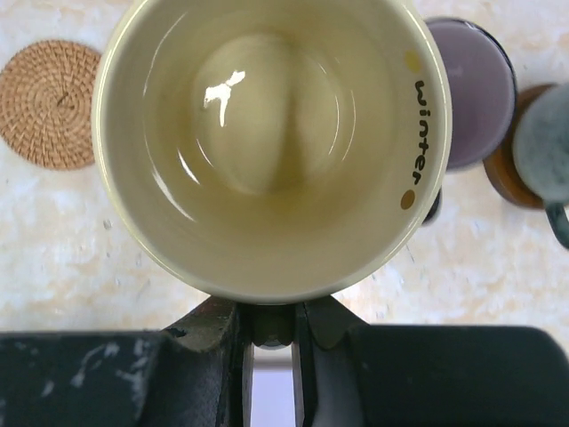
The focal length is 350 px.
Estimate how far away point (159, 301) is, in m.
0.28
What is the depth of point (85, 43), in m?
0.27
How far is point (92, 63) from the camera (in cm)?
26.7
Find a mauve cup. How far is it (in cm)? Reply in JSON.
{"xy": [478, 67], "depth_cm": 21.2}
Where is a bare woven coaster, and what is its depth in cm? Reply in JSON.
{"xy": [48, 79], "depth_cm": 26.5}
